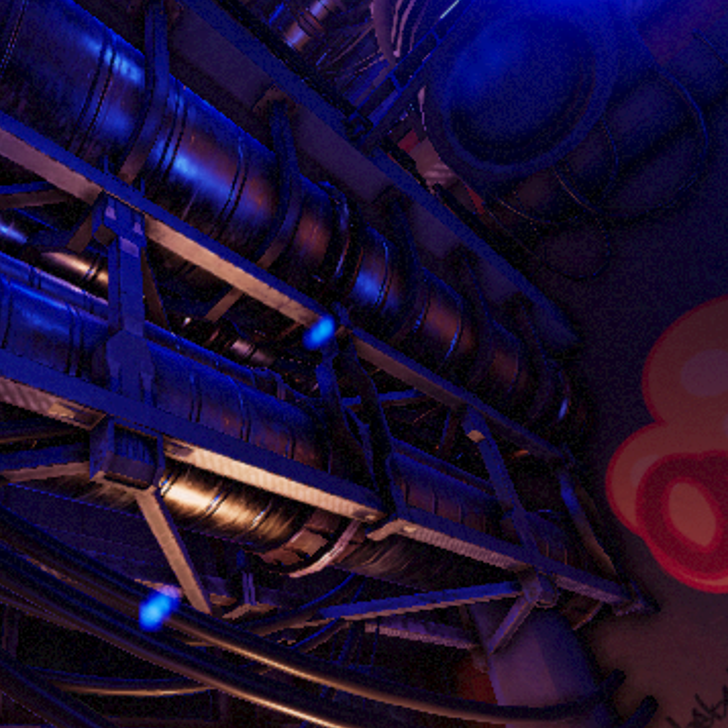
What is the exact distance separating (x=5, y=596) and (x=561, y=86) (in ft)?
32.5

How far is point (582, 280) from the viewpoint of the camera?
38.6 feet

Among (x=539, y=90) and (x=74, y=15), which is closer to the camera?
(x=74, y=15)

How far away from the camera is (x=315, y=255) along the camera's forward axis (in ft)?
22.3

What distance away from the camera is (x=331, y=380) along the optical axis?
5.99m

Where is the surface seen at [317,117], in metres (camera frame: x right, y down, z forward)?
(-0.59, -2.60, 7.45)

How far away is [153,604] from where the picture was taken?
3965 millimetres

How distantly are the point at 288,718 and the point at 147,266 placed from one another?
695 cm

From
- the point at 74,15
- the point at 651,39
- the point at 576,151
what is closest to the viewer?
the point at 74,15

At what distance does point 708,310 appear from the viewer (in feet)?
35.3

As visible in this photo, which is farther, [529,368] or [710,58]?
[710,58]

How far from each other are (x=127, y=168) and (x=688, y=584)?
8.72 m

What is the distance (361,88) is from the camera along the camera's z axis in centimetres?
3725

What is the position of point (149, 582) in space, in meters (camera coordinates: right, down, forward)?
(-1.91, 1.94, 5.37)

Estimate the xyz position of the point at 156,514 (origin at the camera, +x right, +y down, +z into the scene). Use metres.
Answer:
(-1.40, 1.01, 4.12)

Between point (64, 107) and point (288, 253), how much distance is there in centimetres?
241

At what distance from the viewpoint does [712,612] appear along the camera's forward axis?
903cm

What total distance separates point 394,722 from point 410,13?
10750mm

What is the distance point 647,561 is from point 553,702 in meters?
2.69

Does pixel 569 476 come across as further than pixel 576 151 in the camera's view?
No

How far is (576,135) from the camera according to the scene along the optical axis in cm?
1065

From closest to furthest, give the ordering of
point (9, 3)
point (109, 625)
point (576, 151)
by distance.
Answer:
1. point (109, 625)
2. point (9, 3)
3. point (576, 151)

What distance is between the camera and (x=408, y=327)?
7.55m
